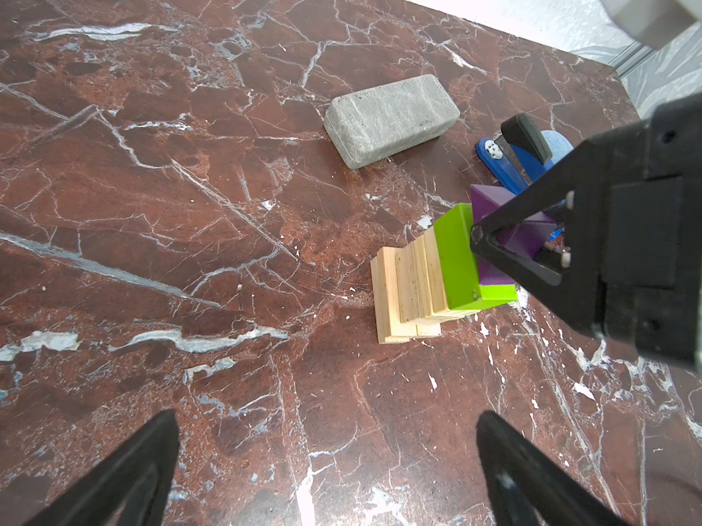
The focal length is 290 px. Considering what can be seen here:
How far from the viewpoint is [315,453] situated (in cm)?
22.5

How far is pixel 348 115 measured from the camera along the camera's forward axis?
0.994 feet

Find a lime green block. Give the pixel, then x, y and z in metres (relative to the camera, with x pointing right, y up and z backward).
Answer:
(456, 255), at (0.068, 0.005, -0.199)

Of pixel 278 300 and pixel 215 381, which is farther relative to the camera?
pixel 278 300

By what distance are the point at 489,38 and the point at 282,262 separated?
536mm

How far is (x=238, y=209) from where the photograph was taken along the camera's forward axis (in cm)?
26.4

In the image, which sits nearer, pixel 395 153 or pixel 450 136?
pixel 395 153

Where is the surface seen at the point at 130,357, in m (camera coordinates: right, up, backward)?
(-0.158, -0.063, -0.201)

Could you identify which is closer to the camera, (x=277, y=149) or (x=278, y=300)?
(x=278, y=300)

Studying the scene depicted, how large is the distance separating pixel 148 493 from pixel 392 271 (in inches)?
8.56

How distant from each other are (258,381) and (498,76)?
1.816ft

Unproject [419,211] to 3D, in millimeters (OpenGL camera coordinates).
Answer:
(76, 54, -342)

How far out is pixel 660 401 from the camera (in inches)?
14.88

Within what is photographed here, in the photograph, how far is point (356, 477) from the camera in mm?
231

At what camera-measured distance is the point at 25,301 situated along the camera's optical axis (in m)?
0.188

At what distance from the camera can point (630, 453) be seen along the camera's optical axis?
1.102ft

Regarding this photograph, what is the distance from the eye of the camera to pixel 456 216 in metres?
0.201

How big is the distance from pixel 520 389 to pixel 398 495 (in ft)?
0.529
